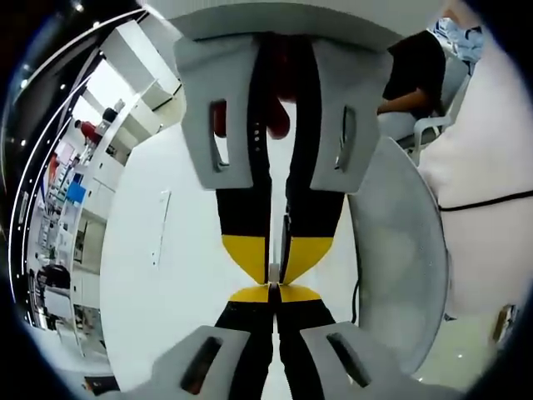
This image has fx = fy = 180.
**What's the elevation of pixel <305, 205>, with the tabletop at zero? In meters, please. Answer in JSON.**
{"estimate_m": 0.319}

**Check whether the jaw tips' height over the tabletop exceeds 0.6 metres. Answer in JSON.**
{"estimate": false}

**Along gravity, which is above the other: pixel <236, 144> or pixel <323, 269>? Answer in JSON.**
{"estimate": "pixel <236, 144>"}

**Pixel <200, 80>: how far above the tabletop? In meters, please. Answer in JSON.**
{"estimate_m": 0.367}

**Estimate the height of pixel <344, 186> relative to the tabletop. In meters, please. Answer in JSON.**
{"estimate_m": 0.321}

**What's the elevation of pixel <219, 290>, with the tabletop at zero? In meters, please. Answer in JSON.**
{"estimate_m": 0.000}

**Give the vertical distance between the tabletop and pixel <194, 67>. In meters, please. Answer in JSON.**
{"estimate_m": 0.372}

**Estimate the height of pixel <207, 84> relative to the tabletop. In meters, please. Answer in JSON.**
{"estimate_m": 0.365}

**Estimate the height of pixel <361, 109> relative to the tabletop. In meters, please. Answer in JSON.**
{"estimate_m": 0.344}

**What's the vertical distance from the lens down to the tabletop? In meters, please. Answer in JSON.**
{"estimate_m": 0.385}

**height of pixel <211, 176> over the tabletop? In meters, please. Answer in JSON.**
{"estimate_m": 0.338}

